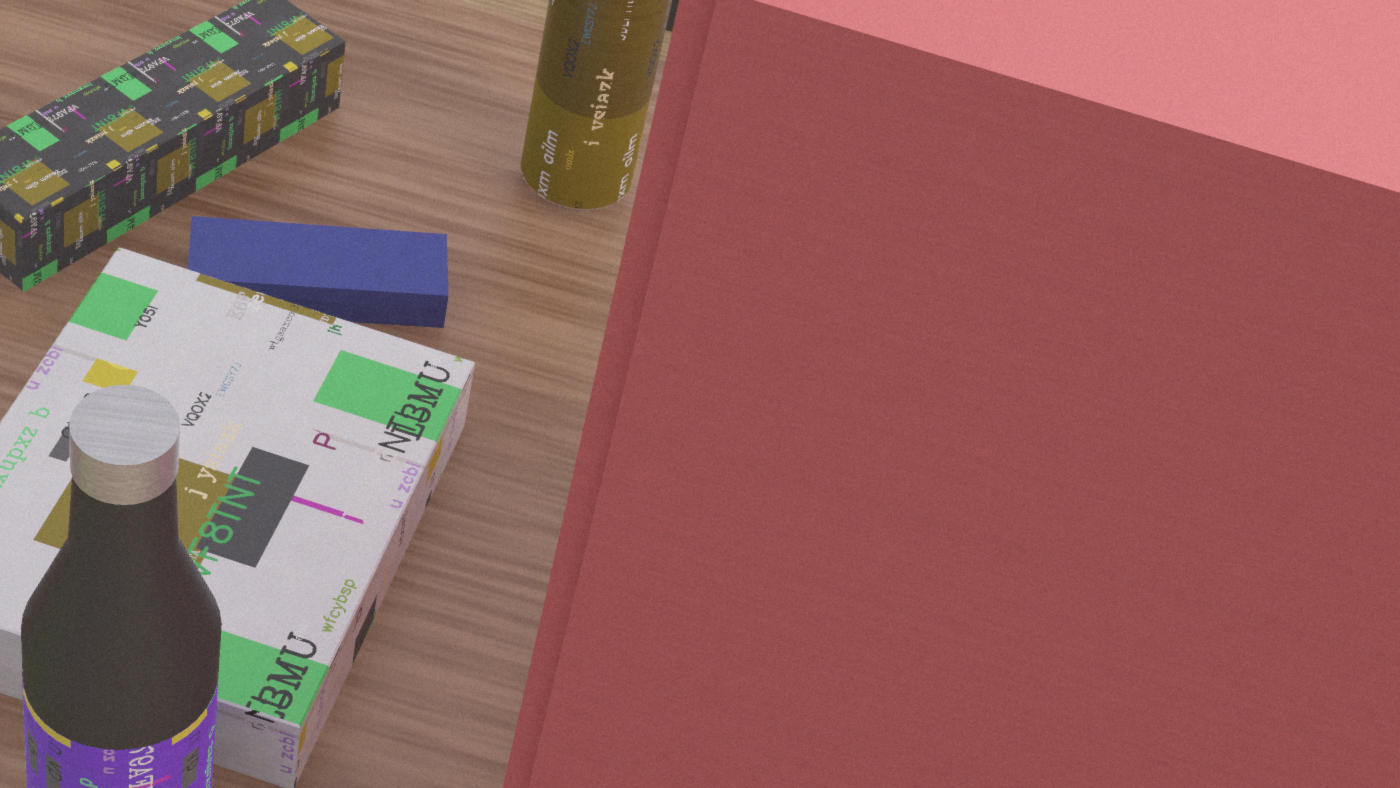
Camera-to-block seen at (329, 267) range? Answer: Somewhere near 100.7 centimeters.
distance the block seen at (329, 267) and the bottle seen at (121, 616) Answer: My estimate is 34.4 centimeters.
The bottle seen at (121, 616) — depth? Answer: Estimated at 68.4 centimeters.
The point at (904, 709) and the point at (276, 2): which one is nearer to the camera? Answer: Closer: the point at (904, 709)
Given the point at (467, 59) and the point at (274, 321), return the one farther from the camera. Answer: The point at (467, 59) is the farther one.
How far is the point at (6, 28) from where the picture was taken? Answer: It's roughly 110.3 centimeters from the lens.
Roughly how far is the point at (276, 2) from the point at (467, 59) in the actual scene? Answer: Looks like 10.6 centimeters.
